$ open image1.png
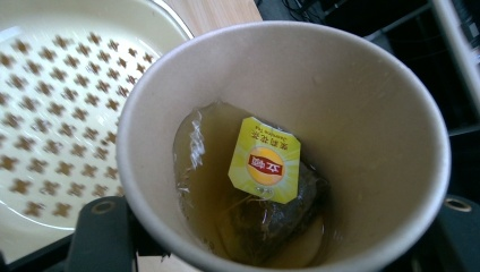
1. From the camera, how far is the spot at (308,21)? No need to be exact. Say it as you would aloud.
one hundred eighty-three centimetres
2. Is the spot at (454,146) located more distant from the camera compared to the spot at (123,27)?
yep
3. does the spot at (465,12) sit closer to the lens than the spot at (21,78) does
nope
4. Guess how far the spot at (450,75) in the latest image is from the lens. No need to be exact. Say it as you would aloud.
one hundred forty-nine centimetres
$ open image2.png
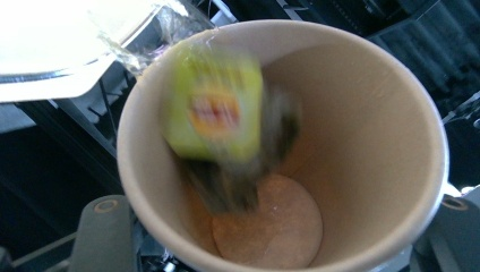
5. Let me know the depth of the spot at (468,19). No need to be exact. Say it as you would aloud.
two hundred thirteen centimetres
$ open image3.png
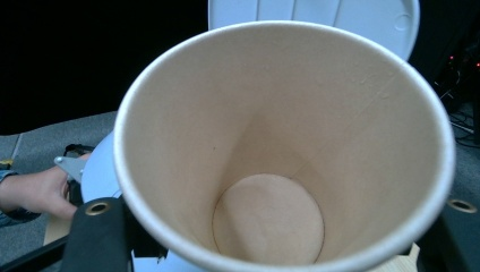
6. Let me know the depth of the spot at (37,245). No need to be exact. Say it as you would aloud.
one hundred one centimetres
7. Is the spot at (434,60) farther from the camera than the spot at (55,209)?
yep
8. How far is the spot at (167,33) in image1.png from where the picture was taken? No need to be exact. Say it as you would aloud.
seventeen centimetres
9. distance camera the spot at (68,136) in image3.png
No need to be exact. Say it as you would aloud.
one hundred fifty-two centimetres
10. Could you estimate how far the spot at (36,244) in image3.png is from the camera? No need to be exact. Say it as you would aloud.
one hundred one centimetres
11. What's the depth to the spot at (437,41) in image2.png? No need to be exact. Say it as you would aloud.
two hundred twenty-one centimetres
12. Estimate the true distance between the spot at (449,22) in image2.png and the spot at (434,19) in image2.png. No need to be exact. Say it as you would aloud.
thirteen centimetres
